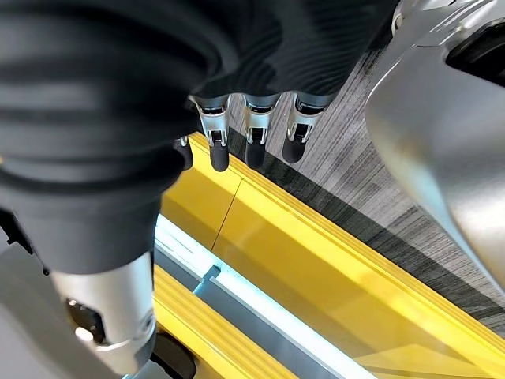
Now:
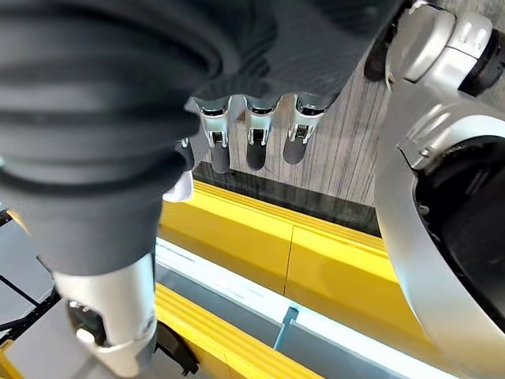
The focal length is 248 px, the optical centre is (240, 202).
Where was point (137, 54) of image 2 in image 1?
on the gripper
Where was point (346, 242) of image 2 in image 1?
[289, 207]
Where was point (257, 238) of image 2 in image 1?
[201, 185]
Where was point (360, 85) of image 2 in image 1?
hidden
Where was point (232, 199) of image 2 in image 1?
hidden
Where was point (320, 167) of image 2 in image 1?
[285, 130]
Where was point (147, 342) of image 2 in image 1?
on the gripper
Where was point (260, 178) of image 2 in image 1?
hidden
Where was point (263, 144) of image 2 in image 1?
on the gripper
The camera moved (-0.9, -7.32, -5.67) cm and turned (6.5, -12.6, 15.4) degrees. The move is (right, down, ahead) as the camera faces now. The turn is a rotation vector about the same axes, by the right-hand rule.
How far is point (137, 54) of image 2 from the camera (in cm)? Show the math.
Match in image 1: it moves with the camera, so can't triangulate
Depth by eye: about 4.5 cm
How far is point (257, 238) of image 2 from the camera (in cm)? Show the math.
Match in image 1: (201, 185)
Lens distortion: small
Without the rotation = (201, 185) rotated by (-6.5, 12.6, -15.4) degrees = (256, 217)
Shift in y = 217 - 238 = -21 px
Pixels from centre = 217 - 202 = 15 px
Depth = (focal length * move down - pixels from centre * move ahead) / shift = (248 * (-7.32) - 15 * (-5.67)) / (-21) = (-1815.36 - (-85.05)) / (-21) = -1730.31 / (-21) = 82.4 cm
